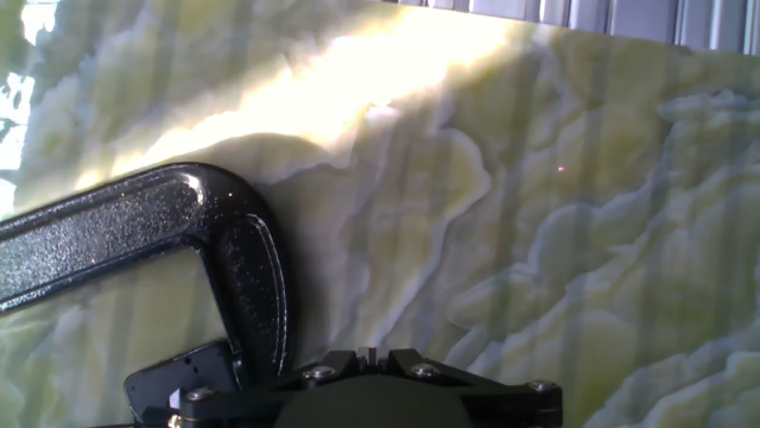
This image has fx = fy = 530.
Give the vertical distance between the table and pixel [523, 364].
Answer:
It's 0.0 centimeters up.
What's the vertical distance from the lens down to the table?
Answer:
It's 29.4 centimeters up.
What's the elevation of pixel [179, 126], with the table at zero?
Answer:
Its height is 0.0 centimeters.
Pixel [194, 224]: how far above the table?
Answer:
Its height is 1.7 centimeters.
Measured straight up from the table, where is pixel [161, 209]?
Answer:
It's 1.6 centimeters up.
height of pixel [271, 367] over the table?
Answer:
Its height is 2.0 centimeters.
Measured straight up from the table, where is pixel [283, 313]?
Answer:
Its height is 1.7 centimeters.
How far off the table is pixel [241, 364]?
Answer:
It's 2.5 centimeters up.
